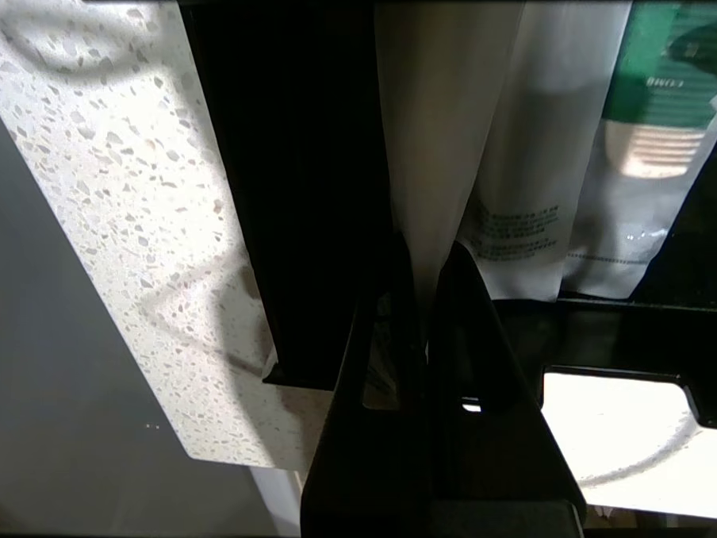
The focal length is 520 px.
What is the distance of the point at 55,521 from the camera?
4.179ft

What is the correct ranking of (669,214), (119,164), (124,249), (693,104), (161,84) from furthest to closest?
(124,249)
(119,164)
(161,84)
(669,214)
(693,104)

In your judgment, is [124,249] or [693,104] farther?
[124,249]

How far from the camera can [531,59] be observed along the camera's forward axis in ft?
0.36

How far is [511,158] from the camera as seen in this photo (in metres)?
0.12

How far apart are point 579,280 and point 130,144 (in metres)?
0.16

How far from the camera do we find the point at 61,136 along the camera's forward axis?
0.18 metres

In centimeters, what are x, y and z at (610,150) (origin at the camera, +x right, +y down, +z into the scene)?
(6.4, -3.0, 12.8)

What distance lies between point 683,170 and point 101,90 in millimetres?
173

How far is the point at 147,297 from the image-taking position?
9.00 inches

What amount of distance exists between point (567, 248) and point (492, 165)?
0.141ft

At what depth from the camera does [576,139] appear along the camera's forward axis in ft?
0.40

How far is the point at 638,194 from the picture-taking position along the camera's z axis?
0.14m

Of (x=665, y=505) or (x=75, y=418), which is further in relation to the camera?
(x=75, y=418)

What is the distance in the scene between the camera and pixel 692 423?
22.1 cm

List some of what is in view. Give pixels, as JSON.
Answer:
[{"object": "long translucent sachet", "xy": [423, 142]}]

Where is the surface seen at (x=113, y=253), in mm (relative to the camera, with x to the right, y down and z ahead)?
(-100, -6, 214)

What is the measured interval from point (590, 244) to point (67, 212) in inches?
7.50
